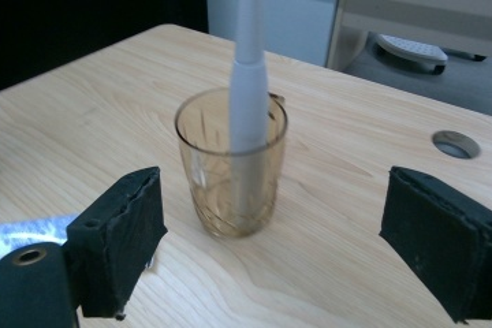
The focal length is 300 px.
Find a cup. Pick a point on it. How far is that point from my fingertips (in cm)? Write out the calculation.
Where the fingertips would meet: at (270, 181), depth ≈ 11.2 cm
Cup: at (234, 197), depth ≈ 21.4 cm
Ahead = object depth - fingertip depth = 21.4 - 11.2 = 10.2 cm
Right of the fingertips ≈ -1.8 cm
Down from the fingertips ≈ 1.8 cm
Distance = √(ahead² + right² + down²) = √(10.2² + (-1.8)² + 1.8²) = 10.5 cm
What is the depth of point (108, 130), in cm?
35.8
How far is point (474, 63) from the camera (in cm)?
163.1
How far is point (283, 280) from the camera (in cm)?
22.4
